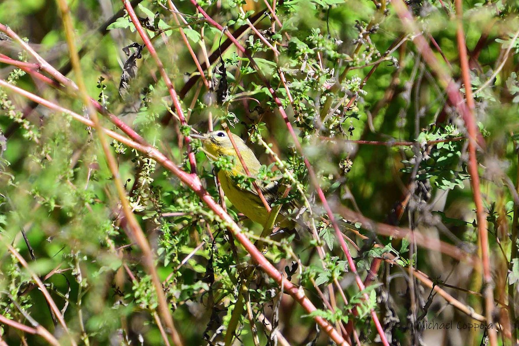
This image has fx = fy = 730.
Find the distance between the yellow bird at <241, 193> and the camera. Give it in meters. roughly 0.48 m
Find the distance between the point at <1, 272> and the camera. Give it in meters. roughly 0.39 m
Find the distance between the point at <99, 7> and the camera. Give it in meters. roughly 0.52 m
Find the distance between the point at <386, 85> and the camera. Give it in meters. roughly 0.48 m
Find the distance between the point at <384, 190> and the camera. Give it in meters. roughly 0.49 m
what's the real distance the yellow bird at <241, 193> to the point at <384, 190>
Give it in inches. roughly 4 in
